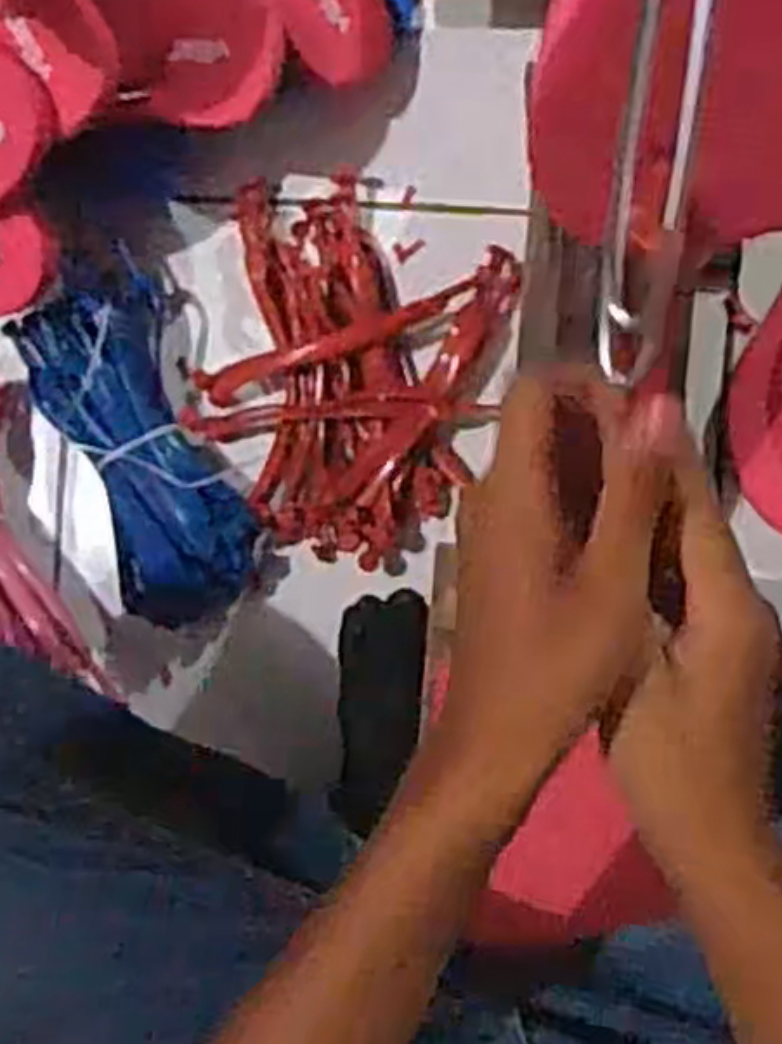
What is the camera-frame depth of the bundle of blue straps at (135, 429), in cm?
72.0
